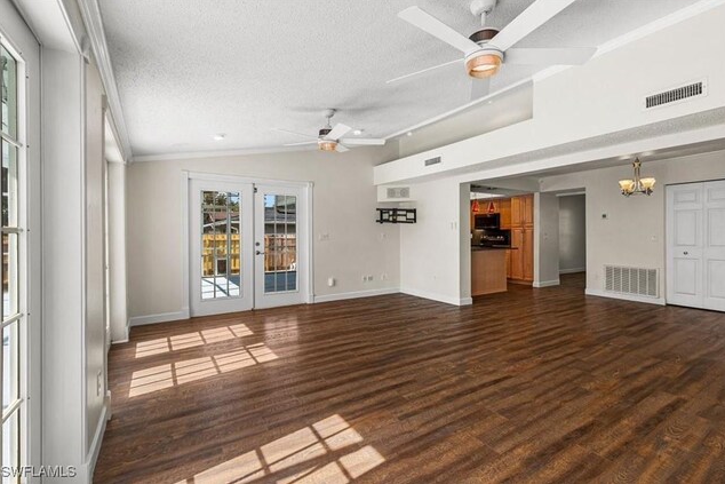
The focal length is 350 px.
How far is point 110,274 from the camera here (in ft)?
13.2

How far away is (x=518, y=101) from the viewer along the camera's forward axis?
15.4 ft

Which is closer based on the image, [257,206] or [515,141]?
[515,141]

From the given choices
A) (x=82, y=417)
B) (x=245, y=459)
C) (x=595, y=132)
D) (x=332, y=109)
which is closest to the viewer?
(x=82, y=417)

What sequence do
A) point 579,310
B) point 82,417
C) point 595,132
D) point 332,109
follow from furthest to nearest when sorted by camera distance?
point 579,310 > point 332,109 > point 595,132 > point 82,417

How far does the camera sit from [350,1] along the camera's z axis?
2175mm

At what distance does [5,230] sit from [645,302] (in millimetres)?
8177

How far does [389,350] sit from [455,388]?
3.47ft

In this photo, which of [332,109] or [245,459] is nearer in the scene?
[245,459]

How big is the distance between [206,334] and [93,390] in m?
2.59

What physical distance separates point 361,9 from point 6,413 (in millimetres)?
2740

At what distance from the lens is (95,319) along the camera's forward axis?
2.03 m

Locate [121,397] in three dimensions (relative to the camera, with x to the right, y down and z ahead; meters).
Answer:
(-1.92, 1.24, 2.77)

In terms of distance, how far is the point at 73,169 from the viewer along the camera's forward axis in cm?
169

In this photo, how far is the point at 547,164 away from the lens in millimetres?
4548

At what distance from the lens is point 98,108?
2.20 metres

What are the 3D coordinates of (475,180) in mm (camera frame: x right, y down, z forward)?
(1902, -1043, 5848)

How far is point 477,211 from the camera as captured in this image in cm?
1018

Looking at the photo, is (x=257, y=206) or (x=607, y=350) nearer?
(x=607, y=350)

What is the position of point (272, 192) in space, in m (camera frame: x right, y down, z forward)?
(-1.58, -0.86, 6.08)

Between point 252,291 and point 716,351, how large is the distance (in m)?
6.06

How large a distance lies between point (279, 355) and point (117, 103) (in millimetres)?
2790

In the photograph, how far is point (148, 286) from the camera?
5.04m
